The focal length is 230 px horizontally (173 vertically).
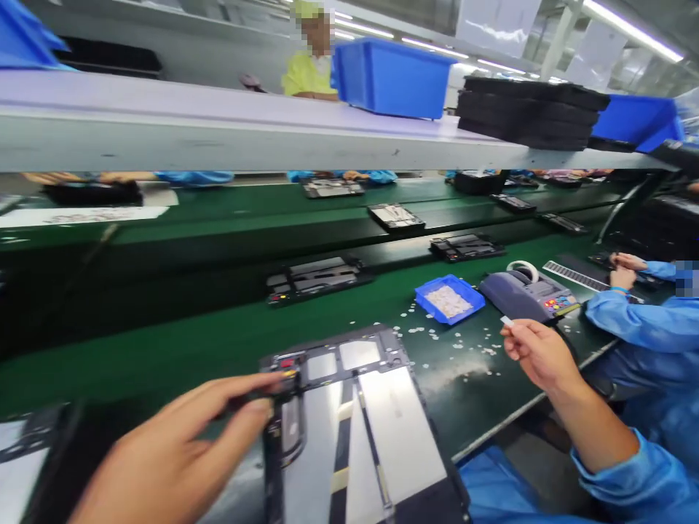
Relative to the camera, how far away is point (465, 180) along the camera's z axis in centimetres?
117.0

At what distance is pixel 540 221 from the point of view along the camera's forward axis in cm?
92.0

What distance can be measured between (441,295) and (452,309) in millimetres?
59

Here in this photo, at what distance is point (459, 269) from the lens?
66.8 cm

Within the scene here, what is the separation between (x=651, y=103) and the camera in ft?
1.08

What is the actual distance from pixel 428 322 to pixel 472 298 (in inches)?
5.34

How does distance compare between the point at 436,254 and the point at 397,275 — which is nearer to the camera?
the point at 397,275

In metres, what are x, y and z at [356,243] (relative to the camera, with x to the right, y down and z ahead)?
(0.026, -0.084, 0.837)

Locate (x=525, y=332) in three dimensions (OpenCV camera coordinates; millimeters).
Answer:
(237, 134, 265)

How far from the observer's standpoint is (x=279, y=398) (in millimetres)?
295

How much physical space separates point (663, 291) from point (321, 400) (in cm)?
107.1

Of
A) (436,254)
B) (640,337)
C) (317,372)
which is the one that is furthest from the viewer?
(436,254)

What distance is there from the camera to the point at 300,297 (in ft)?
2.08

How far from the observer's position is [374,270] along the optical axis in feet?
2.29

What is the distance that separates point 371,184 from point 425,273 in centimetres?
85.7

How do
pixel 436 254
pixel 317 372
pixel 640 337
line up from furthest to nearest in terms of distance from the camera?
1. pixel 436 254
2. pixel 640 337
3. pixel 317 372

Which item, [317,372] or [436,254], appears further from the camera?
[436,254]

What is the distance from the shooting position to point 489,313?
1.647ft

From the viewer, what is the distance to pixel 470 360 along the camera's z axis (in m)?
0.43

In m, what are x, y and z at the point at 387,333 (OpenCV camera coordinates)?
(0.052, 0.135, 0.334)

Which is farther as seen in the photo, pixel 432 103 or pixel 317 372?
pixel 432 103

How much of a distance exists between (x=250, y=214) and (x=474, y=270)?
848 millimetres

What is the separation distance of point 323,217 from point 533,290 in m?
0.80
